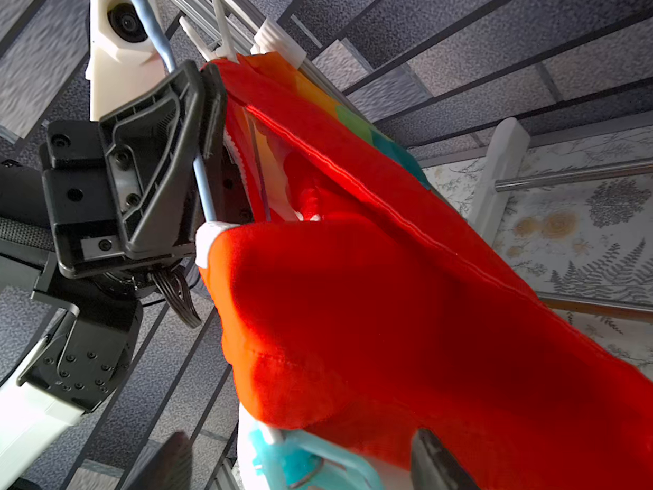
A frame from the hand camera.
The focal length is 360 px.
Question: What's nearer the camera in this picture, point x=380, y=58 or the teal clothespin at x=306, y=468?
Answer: teal clothespin at x=306, y=468

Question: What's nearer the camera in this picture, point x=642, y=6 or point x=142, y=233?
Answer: point x=142, y=233

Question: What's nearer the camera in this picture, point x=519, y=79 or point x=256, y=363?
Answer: point x=256, y=363

